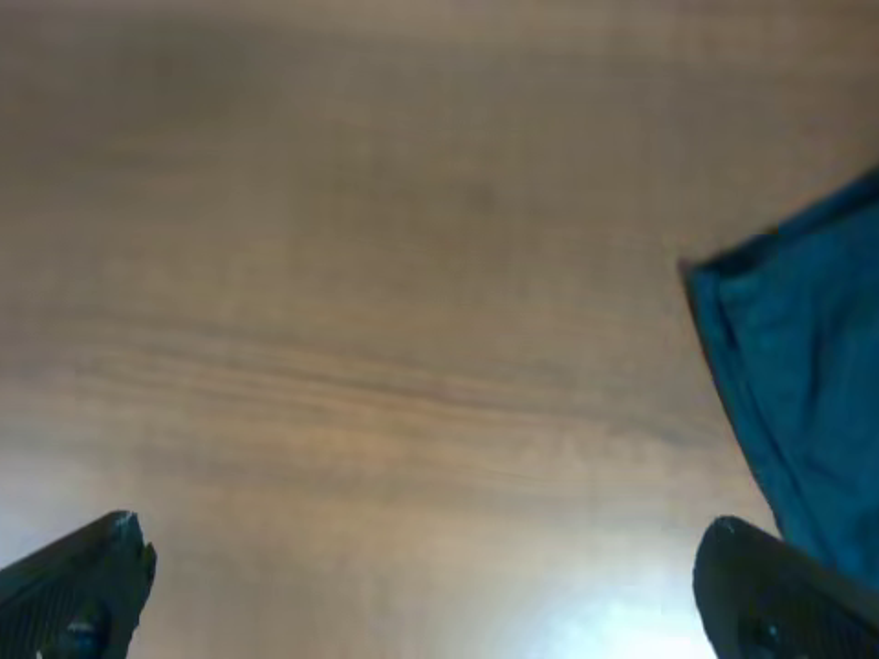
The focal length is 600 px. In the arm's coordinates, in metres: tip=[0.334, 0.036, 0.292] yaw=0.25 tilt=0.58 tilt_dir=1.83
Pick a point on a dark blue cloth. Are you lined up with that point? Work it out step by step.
Dark blue cloth: pixel (856, 308)
Where the gripper would land: (425, 451)
Offset right in the image ≈ 0.286 m
Offset up in the image ≈ 0.096 m
Image right, in the arm's axes = (cos(yaw), sin(yaw)) = (cos(0.25), sin(0.25)) = (0.969, 0.247)
Image up, in the arm's axes = (-sin(yaw), cos(yaw)) = (-0.247, 0.969)
Move = offset right × image right + offset up × image up = 0.286 × (0.969, 0.247) + 0.096 × (-0.247, 0.969) = (0.253, 0.164) m
Goal = tip + move = (0.334, 0.036) + (0.253, 0.164) = (0.587, 0.200) m
Distance to move = √(0.253² + 0.164²) = 0.302 m
Lined up (within 0.02 m)? 0.302 ≥ 0.02, so no
